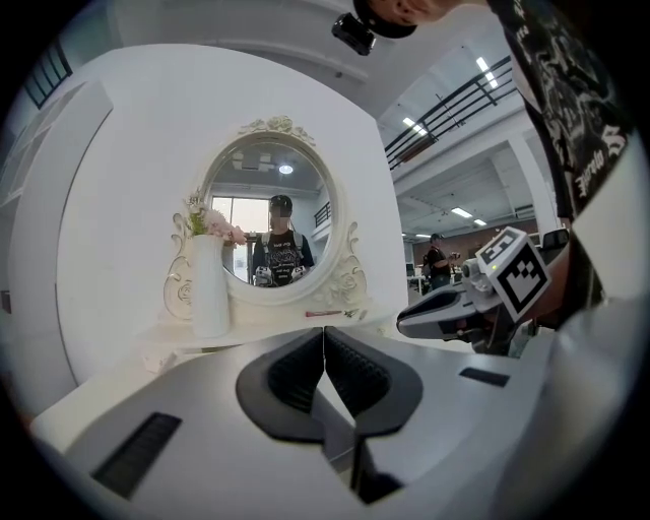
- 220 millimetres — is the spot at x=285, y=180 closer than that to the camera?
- no
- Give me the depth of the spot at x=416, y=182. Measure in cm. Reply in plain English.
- The spot at x=416, y=182 is at a depth of 241.8 centimetres.
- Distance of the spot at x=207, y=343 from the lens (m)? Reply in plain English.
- The camera sees the spot at x=207, y=343 at a depth of 0.253 metres.
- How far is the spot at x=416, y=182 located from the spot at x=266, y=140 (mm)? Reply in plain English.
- The segment joining the spot at x=416, y=182 and the spot at x=266, y=140 has a length of 2892 millimetres.
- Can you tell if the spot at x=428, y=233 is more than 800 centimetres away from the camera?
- no
